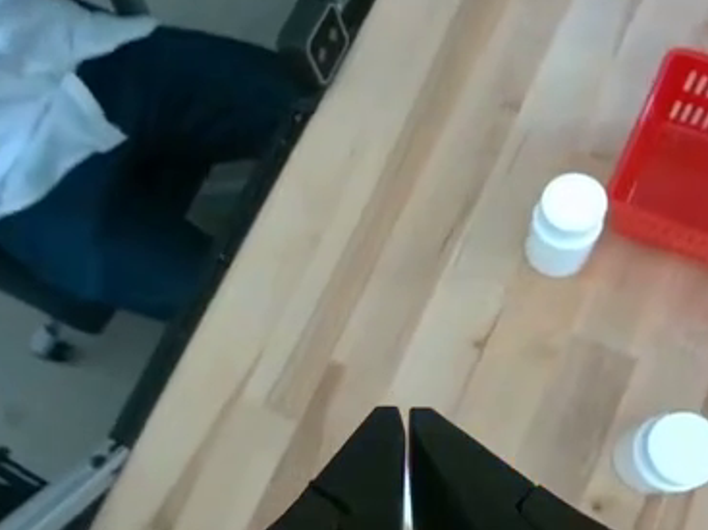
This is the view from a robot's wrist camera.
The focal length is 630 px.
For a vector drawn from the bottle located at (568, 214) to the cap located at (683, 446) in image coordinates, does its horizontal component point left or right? right
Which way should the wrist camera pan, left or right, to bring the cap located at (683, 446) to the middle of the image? right
